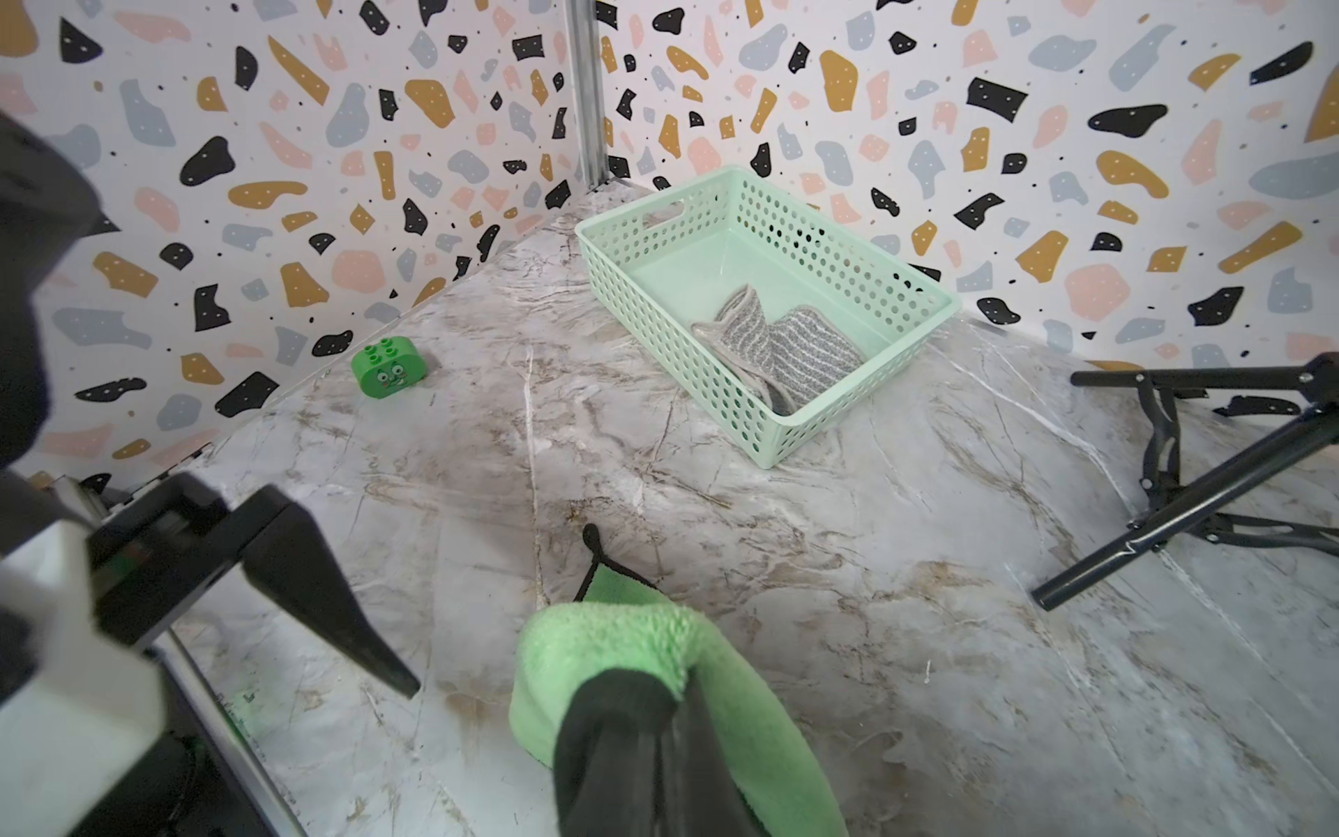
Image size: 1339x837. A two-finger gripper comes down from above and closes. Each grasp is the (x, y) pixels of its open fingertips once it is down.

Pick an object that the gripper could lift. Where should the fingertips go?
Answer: [[352, 402], [422, 345]]

